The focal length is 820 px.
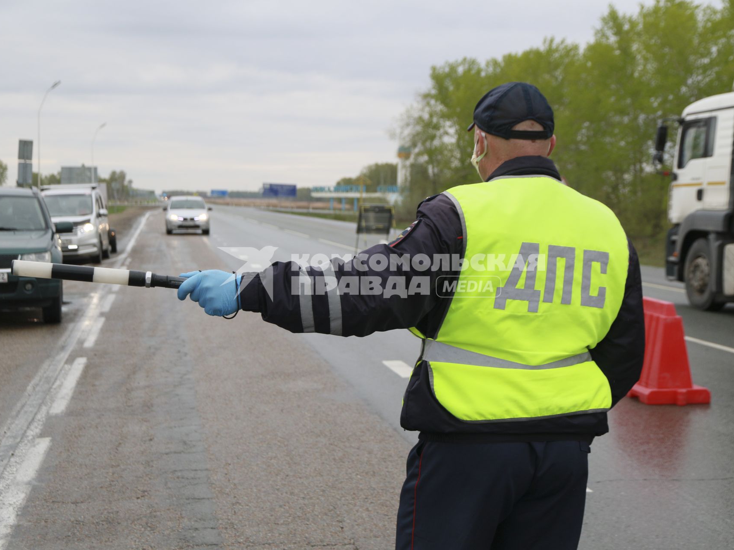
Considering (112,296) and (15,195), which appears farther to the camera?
(112,296)

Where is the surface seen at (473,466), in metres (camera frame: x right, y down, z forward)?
(0.27, 0.48, 2.06)

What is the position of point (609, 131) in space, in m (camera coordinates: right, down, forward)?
(9.22, -5.45, 30.98)

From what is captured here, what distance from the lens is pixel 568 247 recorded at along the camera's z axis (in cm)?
211

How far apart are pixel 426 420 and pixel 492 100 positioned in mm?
865

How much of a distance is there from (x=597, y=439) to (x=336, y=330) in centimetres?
424

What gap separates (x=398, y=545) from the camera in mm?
2165

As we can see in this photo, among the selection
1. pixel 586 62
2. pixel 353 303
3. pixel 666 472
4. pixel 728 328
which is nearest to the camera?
pixel 353 303

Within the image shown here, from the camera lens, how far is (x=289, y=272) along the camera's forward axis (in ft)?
6.60

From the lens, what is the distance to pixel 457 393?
2077 millimetres

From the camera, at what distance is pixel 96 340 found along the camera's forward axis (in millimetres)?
9575

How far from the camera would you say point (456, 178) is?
5894 cm

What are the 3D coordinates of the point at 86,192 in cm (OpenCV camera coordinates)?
(-731, -215, 2148)

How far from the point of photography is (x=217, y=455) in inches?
205

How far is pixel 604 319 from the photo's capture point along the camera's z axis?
2230mm

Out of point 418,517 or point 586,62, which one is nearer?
point 418,517

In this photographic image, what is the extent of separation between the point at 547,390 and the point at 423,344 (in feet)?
1.13

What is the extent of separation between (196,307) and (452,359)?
432 inches

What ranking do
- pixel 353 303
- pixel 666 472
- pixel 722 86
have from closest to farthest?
1. pixel 353 303
2. pixel 666 472
3. pixel 722 86

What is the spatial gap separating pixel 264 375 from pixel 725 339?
601 centimetres

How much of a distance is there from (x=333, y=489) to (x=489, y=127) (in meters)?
2.95

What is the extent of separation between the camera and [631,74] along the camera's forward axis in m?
31.6
